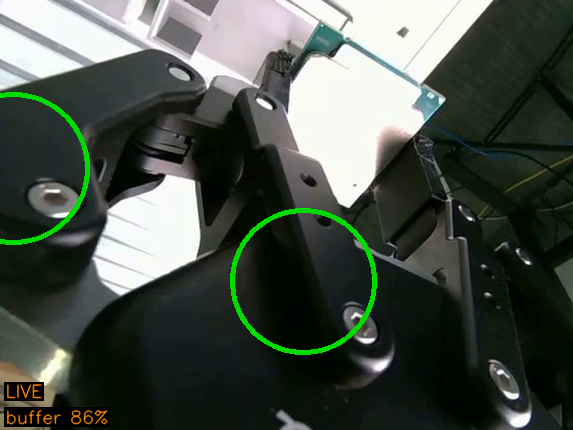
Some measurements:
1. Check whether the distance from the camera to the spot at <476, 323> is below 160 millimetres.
Yes
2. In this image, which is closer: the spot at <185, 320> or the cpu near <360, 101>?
spot at <185, 320>
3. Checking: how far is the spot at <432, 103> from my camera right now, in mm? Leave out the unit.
153
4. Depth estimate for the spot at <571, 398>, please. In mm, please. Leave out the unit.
94
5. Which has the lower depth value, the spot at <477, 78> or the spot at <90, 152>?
spot at <90, 152>
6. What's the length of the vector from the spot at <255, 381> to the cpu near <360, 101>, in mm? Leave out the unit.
108
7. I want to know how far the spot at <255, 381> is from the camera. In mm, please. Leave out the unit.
62
